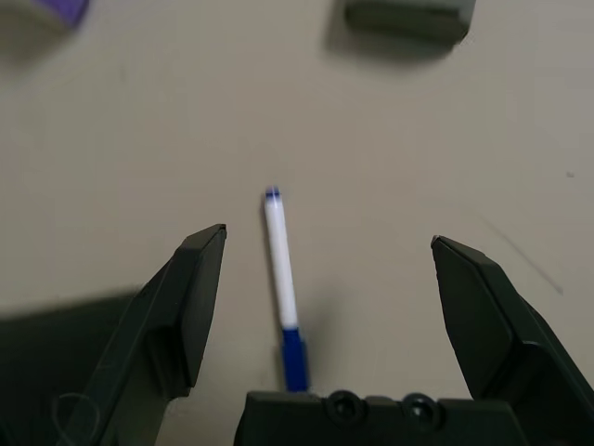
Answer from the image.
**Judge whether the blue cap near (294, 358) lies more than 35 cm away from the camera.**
no

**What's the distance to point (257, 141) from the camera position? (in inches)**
~7.8 in

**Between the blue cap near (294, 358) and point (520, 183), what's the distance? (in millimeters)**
~143 mm

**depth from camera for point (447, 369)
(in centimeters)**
~18.4 cm

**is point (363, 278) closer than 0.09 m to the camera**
no

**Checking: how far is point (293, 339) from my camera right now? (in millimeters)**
~188 mm

